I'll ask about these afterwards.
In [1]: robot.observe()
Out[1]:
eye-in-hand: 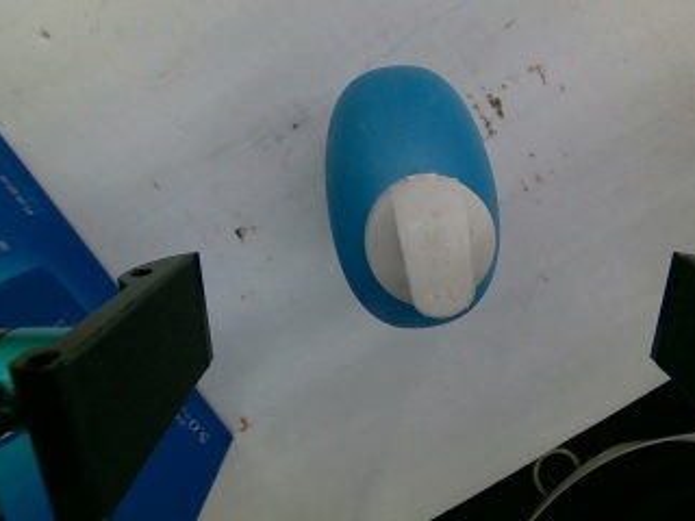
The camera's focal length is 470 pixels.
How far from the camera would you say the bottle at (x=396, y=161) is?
5.0in
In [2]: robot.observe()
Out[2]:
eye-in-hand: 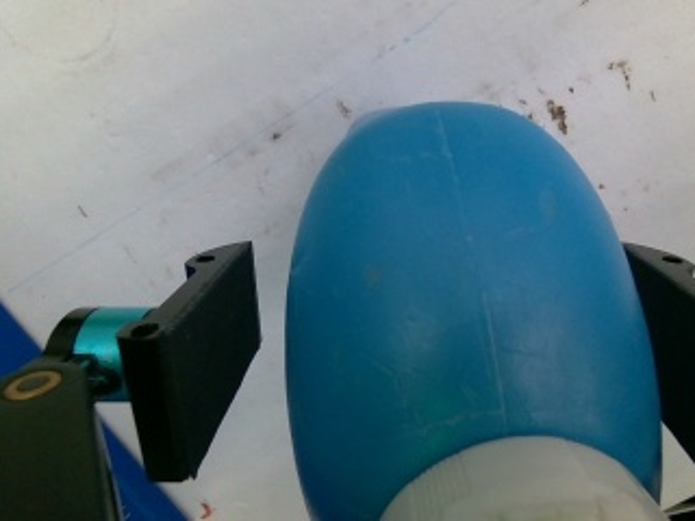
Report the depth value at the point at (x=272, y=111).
8.1in
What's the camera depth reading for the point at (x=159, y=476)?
3.1in
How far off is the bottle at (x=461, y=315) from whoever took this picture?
2.6in
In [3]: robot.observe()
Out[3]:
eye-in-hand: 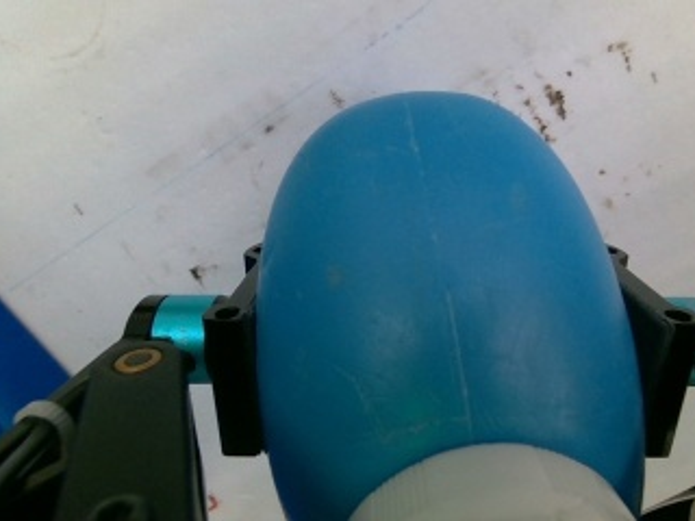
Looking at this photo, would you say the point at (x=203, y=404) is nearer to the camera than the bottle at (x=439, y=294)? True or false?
false
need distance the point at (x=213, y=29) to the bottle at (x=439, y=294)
6.9in
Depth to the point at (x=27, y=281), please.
9.2in
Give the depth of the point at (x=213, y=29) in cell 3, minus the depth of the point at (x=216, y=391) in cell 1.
-5.3in
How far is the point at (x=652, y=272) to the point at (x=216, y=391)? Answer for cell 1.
12.4in
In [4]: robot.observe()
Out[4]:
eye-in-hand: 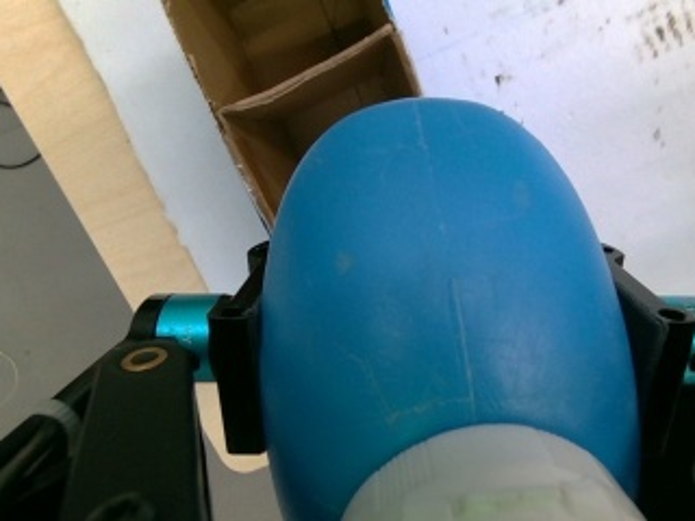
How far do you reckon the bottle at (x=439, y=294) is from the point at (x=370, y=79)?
13.6in
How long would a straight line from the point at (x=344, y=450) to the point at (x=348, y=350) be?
0.5in
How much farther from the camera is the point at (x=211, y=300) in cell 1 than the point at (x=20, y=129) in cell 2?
4.2in
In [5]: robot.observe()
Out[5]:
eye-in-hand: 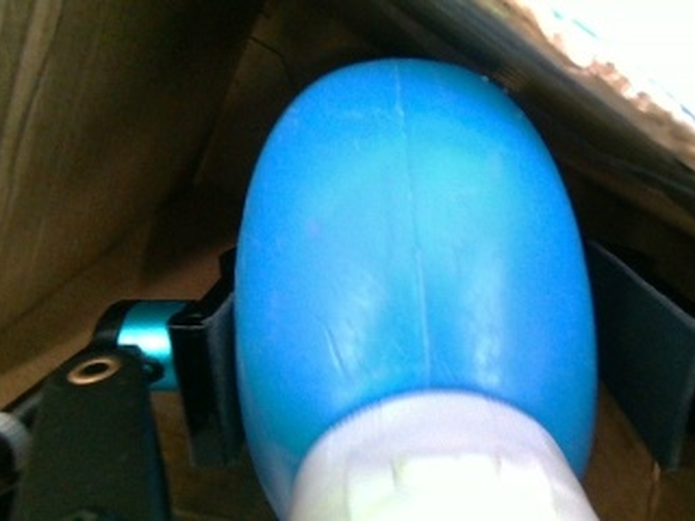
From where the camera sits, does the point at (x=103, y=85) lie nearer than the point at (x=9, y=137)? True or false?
false
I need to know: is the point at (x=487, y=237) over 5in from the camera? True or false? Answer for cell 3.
false
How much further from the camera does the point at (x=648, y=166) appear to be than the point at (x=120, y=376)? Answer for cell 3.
5.3in
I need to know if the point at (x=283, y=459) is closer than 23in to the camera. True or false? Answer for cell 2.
true
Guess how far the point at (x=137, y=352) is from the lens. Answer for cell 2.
2.9in
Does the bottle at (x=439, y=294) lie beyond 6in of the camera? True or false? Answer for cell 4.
false
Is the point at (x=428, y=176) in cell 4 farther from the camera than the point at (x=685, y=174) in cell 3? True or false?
false
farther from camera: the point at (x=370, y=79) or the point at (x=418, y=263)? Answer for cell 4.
the point at (x=370, y=79)
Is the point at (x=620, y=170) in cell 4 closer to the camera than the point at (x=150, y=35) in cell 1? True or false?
false
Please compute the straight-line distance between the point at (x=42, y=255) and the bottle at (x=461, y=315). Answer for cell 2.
8.8in
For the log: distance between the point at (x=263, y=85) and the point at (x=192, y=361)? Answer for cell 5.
6.2in
